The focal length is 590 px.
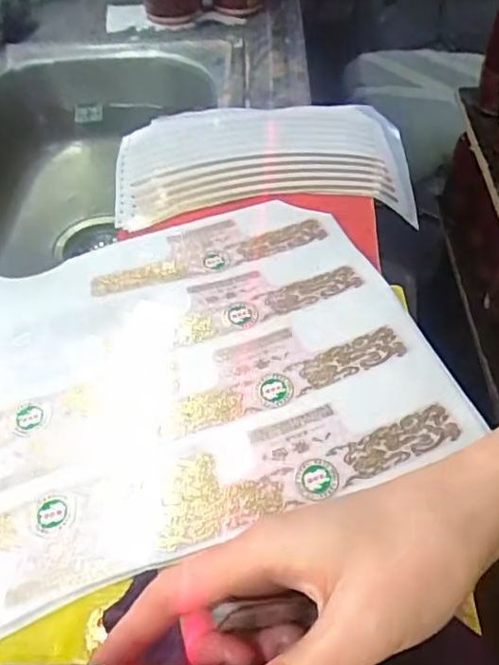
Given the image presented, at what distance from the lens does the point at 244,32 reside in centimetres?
73.5

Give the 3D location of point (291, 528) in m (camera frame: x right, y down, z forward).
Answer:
(0.016, 0.072, 0.214)

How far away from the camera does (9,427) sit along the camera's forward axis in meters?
0.39

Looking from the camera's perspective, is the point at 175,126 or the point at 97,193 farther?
the point at 97,193

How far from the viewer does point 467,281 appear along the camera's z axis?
1020mm

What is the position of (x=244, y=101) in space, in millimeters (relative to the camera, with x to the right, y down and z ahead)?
(-5, -255, 652)

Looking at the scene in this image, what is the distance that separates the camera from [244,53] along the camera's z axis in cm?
70.5

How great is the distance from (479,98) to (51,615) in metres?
0.97

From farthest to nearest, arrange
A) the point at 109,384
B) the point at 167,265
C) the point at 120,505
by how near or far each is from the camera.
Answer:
the point at 167,265, the point at 109,384, the point at 120,505

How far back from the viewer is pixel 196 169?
0.55m

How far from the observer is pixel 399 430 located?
360 millimetres

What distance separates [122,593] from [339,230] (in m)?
0.31

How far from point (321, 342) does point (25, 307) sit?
0.22 m

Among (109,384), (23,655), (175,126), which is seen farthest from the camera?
(175,126)

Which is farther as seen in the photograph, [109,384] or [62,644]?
[109,384]

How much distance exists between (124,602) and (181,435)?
0.10 metres

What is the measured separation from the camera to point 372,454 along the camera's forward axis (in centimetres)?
35.0

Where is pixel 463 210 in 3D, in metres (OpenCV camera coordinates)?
(0.386, -0.220, 1.039)

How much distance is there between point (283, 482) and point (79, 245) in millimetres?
450

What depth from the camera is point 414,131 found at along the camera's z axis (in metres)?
1.15

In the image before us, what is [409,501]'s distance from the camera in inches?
8.24

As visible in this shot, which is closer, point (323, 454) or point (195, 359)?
point (323, 454)

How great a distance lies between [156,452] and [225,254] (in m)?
0.18
